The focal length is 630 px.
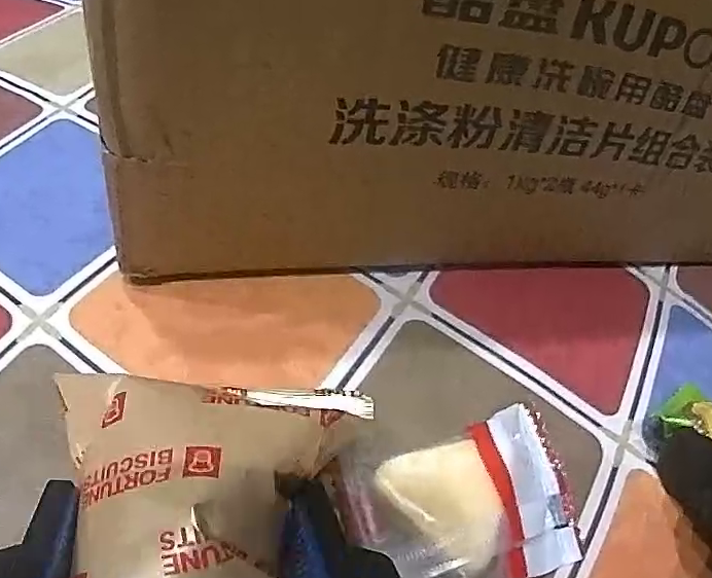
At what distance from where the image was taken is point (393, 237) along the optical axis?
176 millimetres

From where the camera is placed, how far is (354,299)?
0.180m

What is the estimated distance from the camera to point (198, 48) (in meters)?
0.117

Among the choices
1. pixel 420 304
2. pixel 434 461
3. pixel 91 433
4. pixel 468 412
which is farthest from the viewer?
pixel 420 304

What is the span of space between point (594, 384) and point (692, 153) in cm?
7.6

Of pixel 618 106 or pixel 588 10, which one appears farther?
pixel 618 106

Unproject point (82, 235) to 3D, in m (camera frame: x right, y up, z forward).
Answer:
(-0.082, 0.017, 0.178)

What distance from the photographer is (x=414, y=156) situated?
154 mm

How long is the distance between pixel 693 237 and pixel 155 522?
204 mm

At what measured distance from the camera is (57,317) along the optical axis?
0.157m

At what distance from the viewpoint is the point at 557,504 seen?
147 mm

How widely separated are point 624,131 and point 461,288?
2.69 inches

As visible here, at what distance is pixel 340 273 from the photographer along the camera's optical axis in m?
0.186

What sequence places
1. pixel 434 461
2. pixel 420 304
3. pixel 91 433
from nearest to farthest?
pixel 91 433 → pixel 434 461 → pixel 420 304

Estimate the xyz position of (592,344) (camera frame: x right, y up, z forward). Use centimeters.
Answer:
(7.5, -1.5, 18.8)

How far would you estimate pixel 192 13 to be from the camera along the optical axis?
0.363 feet

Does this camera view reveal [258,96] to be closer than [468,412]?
Yes

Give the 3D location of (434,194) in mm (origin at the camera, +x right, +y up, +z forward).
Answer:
(21, 25, 166)

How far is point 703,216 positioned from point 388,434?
0.460 feet

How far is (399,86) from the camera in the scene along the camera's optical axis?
0.446ft

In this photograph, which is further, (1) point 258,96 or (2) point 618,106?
(2) point 618,106

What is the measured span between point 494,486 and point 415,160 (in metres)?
0.079

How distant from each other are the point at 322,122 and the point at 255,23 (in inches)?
1.18
